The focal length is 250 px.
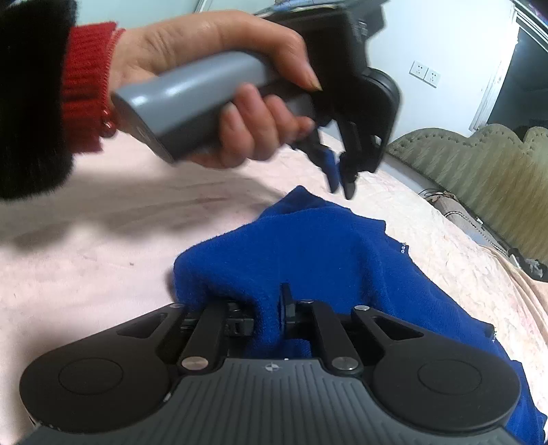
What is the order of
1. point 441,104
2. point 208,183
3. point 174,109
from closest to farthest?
point 174,109
point 208,183
point 441,104

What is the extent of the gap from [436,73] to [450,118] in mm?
275

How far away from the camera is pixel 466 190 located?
1109 mm

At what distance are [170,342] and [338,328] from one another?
5.3 centimetres

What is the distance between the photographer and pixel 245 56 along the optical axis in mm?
125

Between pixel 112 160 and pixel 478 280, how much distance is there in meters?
0.553

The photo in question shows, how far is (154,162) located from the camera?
229mm

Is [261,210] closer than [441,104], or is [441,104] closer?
[261,210]

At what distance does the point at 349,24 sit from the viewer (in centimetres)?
11.3

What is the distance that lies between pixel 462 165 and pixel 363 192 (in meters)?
1.172

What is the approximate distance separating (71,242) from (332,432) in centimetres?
16.1

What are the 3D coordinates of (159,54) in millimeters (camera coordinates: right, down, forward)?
(-61, -97, 106)

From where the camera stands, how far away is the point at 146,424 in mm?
34

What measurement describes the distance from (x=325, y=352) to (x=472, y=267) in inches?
18.46

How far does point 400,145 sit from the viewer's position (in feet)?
4.033

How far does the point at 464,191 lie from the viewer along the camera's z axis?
3.679 ft

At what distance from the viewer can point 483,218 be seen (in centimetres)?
110.3

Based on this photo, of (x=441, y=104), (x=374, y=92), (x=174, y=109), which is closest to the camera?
(x=174, y=109)

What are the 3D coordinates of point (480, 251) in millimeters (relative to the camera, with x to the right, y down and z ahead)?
(515, 54, 467)

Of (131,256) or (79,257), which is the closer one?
(79,257)

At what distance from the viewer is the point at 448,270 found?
11.87 inches

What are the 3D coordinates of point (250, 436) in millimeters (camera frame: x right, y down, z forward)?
(-4, 38, 35)

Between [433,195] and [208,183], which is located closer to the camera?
[208,183]
